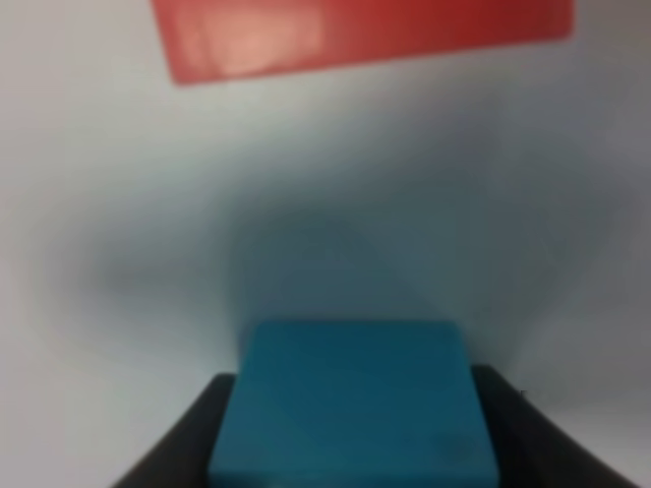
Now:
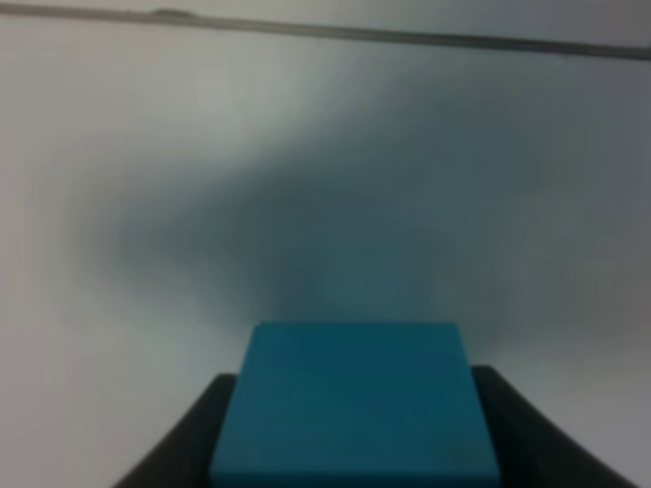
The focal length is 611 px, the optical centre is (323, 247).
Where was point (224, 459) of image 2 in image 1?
on the gripper
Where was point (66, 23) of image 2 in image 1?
out of view
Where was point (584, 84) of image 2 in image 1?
out of view
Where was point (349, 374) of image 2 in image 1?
moved
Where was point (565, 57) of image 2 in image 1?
out of view
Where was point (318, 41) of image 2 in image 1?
out of view
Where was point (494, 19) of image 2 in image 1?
out of view
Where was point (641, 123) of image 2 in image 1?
out of view
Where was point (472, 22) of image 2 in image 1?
out of view
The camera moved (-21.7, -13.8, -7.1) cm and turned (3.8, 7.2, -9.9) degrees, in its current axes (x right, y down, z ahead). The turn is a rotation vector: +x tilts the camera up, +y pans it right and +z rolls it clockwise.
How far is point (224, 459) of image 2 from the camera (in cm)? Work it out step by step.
Same point in image 1: it moves with the camera, so can't triangulate
Depth by eye ≈ 8.9 cm
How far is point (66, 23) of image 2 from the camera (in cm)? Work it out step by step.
Same point in image 1: out of view, so can't triangulate
Depth by eye ≈ 12.6 cm
